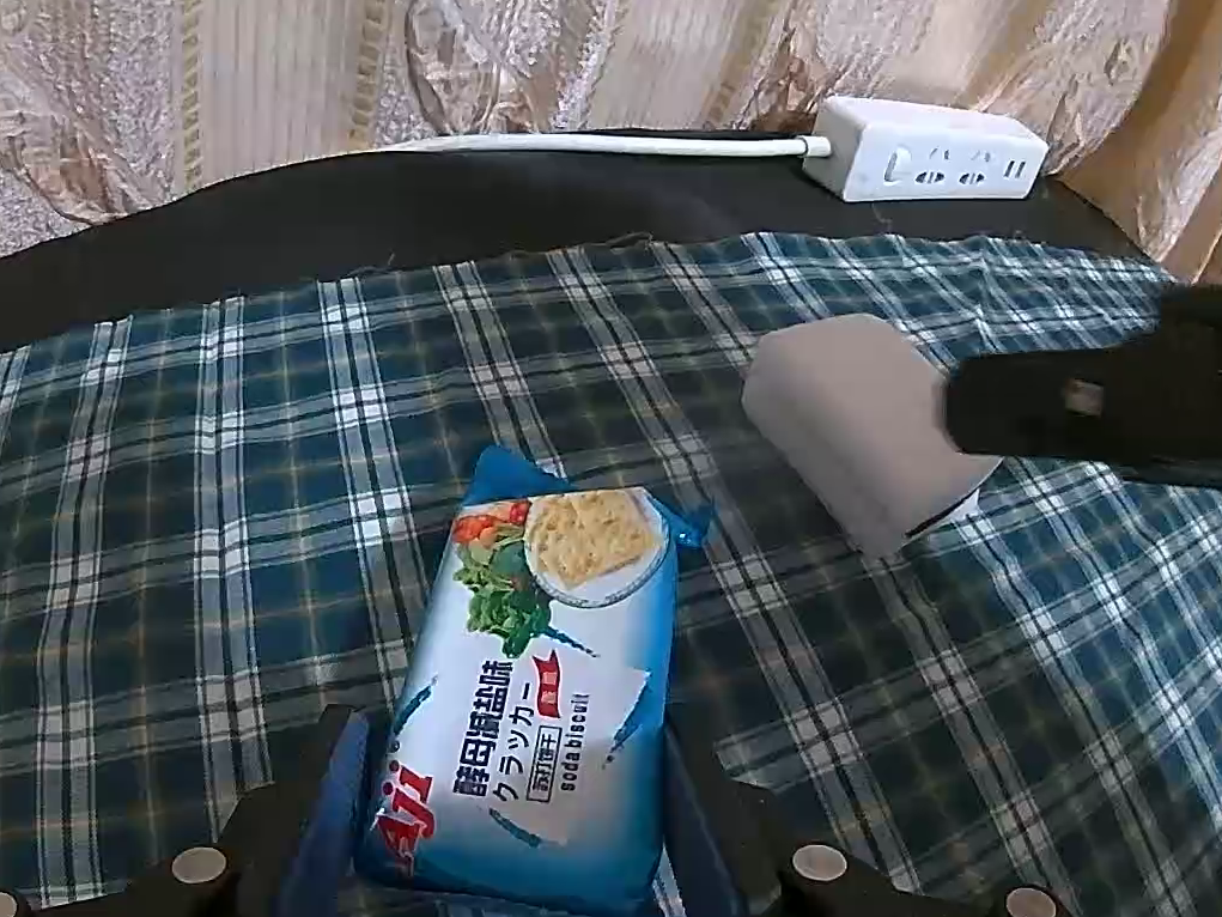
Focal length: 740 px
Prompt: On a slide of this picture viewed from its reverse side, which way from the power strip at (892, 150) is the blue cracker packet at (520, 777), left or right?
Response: right

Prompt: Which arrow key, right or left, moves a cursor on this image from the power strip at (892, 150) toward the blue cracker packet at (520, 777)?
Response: left

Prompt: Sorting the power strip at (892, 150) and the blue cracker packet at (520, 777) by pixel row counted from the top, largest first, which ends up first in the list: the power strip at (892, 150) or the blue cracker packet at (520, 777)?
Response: the blue cracker packet

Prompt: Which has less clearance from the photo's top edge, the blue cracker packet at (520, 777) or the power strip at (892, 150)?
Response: the power strip

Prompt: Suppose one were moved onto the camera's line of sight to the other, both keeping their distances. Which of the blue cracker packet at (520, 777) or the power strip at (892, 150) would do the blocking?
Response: the blue cracker packet

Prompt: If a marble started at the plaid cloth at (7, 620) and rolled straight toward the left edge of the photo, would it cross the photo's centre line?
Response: no

